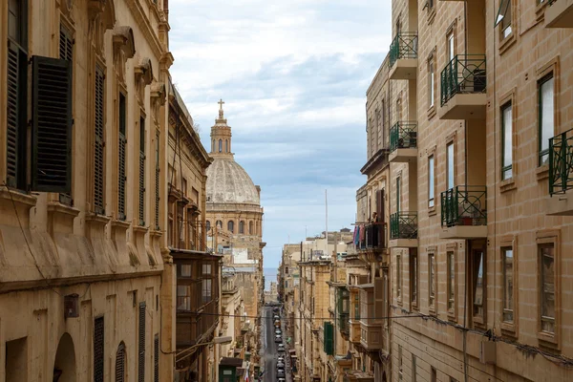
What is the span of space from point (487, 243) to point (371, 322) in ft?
49.0

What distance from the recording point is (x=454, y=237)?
17031 mm

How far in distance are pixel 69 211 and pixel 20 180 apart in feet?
6.84

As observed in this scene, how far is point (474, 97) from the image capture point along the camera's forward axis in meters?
16.7

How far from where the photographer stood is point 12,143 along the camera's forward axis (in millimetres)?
8656

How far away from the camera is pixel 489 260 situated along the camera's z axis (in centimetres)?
1664

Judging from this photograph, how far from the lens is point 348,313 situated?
44.2m

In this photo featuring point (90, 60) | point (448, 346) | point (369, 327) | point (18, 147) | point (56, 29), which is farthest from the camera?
point (369, 327)

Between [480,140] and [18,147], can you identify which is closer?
[18,147]

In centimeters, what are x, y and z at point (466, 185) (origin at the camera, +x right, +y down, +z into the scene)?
(348, -10, 1719)

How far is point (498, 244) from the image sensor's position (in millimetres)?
16016

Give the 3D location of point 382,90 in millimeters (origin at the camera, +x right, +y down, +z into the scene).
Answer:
(3446, -3617, 31938)

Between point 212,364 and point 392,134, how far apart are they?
21.8 meters

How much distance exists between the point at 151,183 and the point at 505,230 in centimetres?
787

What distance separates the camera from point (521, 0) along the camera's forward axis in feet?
47.3

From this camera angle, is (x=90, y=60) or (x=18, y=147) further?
(x=90, y=60)

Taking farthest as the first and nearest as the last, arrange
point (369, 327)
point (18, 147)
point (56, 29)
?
1. point (369, 327)
2. point (56, 29)
3. point (18, 147)

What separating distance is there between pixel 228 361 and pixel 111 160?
3660 cm

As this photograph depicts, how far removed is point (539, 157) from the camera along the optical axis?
13562 millimetres

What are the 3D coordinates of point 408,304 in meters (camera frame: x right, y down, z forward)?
(3.48, 3.23, 25.39)

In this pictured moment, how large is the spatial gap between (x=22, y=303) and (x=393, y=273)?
800 inches

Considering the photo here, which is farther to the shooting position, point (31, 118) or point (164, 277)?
point (164, 277)

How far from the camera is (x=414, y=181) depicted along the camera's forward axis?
25.6m
